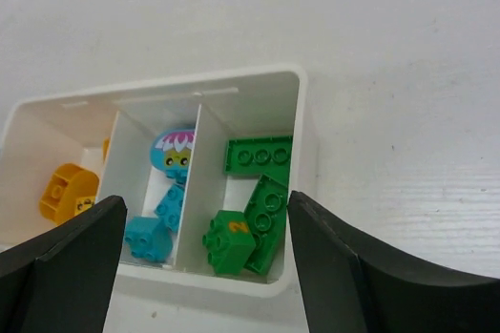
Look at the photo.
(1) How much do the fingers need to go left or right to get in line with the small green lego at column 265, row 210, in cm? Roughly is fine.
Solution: right 4
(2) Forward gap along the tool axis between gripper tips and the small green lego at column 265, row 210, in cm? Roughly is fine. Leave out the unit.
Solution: 6
